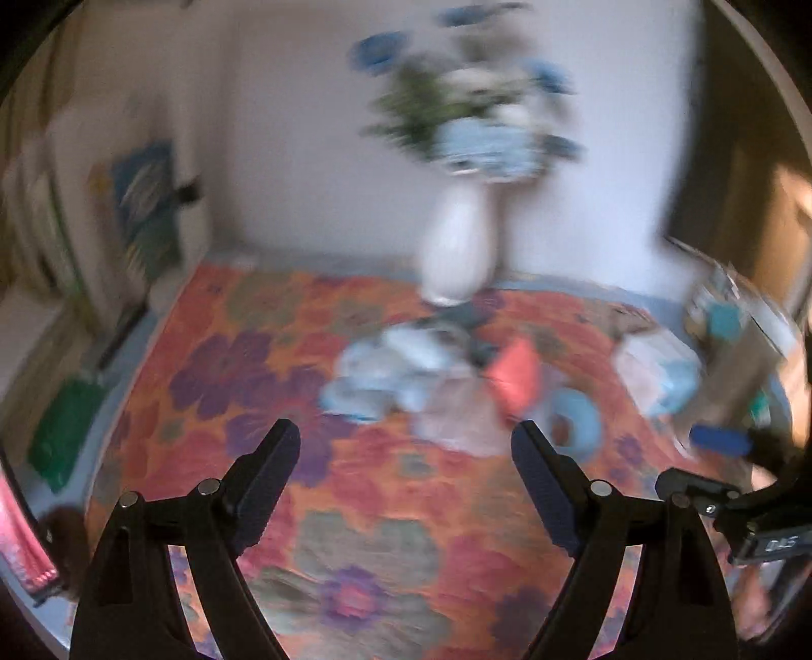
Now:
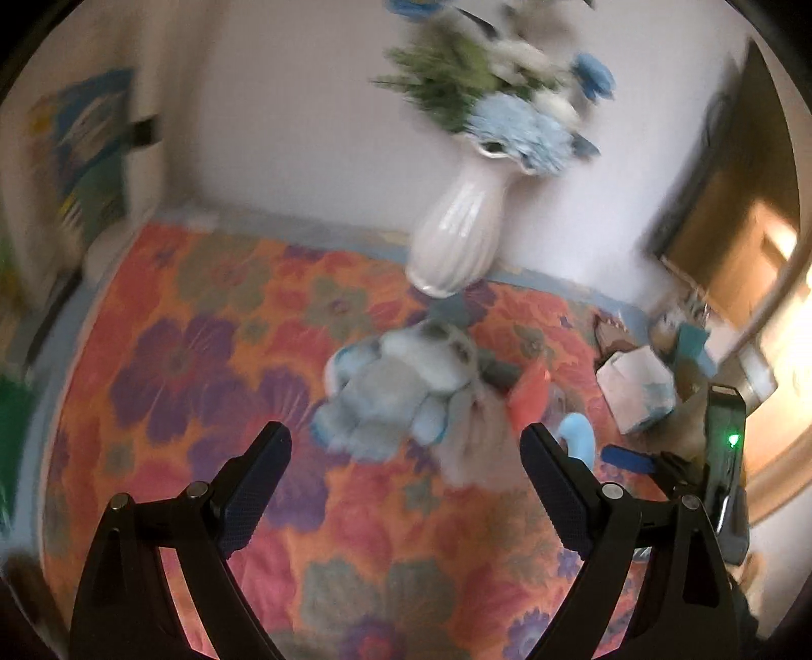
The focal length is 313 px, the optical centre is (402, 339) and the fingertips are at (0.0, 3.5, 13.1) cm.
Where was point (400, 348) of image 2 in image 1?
[398, 341]
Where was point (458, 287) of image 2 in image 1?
[467, 295]
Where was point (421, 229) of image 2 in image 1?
[422, 249]
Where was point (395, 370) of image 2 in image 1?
[395, 362]
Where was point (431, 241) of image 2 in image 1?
[430, 257]
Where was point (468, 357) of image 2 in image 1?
[455, 342]
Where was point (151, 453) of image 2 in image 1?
[198, 426]
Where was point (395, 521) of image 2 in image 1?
[389, 482]
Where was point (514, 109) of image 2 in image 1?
[476, 128]
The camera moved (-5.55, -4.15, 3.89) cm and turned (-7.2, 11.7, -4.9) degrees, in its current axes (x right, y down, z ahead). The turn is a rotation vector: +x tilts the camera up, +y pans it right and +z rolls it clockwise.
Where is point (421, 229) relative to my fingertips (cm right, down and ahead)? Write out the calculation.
Match in image 1: (422, 249)
Lens distortion: small
Without the rotation = (422, 249) rotated by (7.2, -11.7, 4.9) degrees = (367, 203)
Disparity in x = 367 - 421 = -54 px
Pixels from centre = 367 - 402 = -35 px
Depth = (focal length · move right - pixels from centre · move ahead) / disparity = (313 · (-5.55) - (-35) · 3.89) / (-54) = (-1737.15 - (-136.15)) / (-54) = -1601 / (-54) = 29.6 cm
Right of the camera ≈ 1.8 cm
Down from the camera ≈ -10.9 cm
From the fingertips = (right, down, depth) - fingertips = (1.8, -10.9, 29.6) - (0.0, 3.5, 13.1) = (1.8, -14.4, 16.5) cm
Between the fingers? no
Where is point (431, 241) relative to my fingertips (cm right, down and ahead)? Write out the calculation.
Match in image 1: (430, 257)
Lens distortion: small
Without the rotation = (430, 257) rotated by (7.2, -11.7, 4.9) degrees = (375, 213)
Disparity in x = 375 - 431 = -56 px
Pixels from centre = 375 - 402 = -27 px
Depth = (focal length · move right - pixels from centre · move ahead) / disparity = (313 · (-5.55) - (-27) · 3.89) / (-56) = (-1737.15 - (-105.03)) / (-56) = -1632.12 / (-56) = 29.1 cm
Right of the camera ≈ 2.7 cm
Down from the camera ≈ -9.4 cm
From the fingertips = (right, down, depth) - fingertips = (2.7, -9.4, 29.1) - (0.0, 3.5, 13.1) = (2.7, -12.9, 16.0) cm
Between the fingers? no
